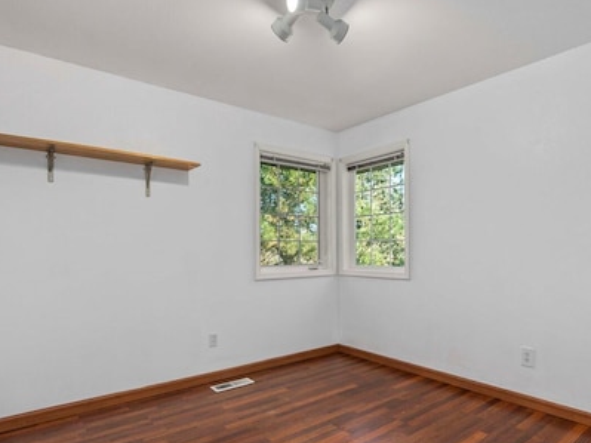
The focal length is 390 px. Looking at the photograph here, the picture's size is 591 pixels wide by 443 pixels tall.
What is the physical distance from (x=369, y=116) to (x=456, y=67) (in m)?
1.19

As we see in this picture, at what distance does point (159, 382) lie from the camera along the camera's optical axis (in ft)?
10.4

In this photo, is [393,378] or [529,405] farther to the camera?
[393,378]

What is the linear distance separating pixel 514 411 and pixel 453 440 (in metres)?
0.71

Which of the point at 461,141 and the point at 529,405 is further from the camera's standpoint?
the point at 461,141

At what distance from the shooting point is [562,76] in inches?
101

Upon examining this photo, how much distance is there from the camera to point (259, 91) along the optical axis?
11.4 ft

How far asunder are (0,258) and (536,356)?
367cm

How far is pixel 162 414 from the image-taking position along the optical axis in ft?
9.14

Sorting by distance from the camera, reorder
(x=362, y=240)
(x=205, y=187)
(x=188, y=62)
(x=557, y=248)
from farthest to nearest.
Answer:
(x=362, y=240), (x=205, y=187), (x=188, y=62), (x=557, y=248)

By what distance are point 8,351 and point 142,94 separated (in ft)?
6.76

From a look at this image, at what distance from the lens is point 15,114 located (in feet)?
9.44

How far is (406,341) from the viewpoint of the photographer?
139 inches

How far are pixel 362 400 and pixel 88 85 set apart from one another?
308cm

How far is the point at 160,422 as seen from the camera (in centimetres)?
264

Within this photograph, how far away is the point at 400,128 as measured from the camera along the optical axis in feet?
12.4

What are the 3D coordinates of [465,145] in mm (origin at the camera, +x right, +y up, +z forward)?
(1435, 620, 3159)

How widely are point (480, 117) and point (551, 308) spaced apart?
158 centimetres

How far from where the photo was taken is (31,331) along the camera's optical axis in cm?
278

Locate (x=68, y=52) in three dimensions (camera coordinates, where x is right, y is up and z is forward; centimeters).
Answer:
(-147, 110, 293)

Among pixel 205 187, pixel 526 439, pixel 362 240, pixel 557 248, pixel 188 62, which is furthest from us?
pixel 362 240

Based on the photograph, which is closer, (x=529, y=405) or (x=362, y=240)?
(x=529, y=405)

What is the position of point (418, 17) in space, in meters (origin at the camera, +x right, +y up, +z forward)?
(0.73, 1.17, 2.29)
